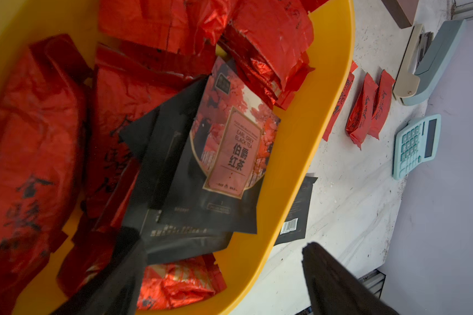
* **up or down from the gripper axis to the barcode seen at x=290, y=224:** down
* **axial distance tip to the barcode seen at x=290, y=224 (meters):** 0.12
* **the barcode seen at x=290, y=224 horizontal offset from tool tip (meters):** right 0.09
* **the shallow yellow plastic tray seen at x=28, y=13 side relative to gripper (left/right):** left
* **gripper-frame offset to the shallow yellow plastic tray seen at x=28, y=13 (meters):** left 0.06, then up 0.10, then forward 0.01
